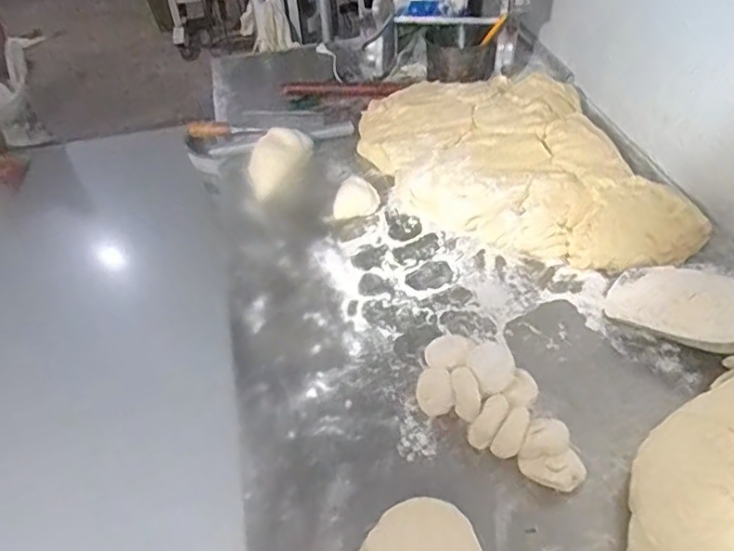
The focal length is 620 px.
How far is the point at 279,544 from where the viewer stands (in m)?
0.652

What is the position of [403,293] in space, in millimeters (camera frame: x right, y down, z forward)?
(55, 27, 939)

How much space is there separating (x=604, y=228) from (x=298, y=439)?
0.559m

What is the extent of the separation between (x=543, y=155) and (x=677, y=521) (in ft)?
2.083

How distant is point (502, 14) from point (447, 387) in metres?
0.888

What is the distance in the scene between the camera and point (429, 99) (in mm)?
1230

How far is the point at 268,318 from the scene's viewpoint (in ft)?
2.987

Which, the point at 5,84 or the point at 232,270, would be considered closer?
the point at 232,270

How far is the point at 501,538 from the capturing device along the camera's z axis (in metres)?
0.663

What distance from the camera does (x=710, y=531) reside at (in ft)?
1.863

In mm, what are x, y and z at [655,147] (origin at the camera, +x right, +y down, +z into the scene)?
(535, -237, 1152)

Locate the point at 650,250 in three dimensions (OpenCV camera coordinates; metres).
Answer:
(0.416, -0.037, 0.910)

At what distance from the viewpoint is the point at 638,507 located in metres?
0.634

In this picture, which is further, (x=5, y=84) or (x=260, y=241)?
(x=5, y=84)

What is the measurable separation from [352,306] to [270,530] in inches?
13.69

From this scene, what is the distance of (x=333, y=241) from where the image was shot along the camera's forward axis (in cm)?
101.7

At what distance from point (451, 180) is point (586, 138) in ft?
0.839

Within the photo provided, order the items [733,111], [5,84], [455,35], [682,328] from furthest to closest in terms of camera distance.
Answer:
[5,84]
[455,35]
[733,111]
[682,328]

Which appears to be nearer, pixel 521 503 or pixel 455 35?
pixel 521 503

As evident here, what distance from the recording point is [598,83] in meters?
1.415

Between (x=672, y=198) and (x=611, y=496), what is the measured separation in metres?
0.499

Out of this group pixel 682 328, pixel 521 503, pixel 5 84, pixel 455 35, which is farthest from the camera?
pixel 5 84

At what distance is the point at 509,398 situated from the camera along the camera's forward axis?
74.6 cm
